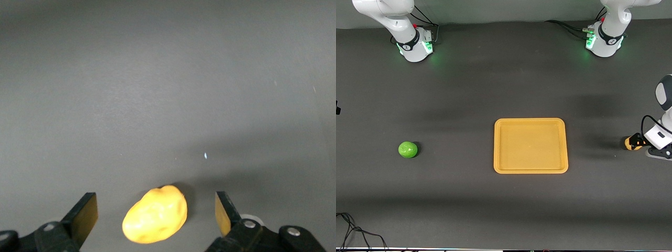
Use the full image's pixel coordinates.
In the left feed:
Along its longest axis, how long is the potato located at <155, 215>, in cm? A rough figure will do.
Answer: close to 9 centimeters
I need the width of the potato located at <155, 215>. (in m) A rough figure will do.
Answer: Probably around 0.06 meters.
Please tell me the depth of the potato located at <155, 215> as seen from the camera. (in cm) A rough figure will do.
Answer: Looks like 25 centimeters.
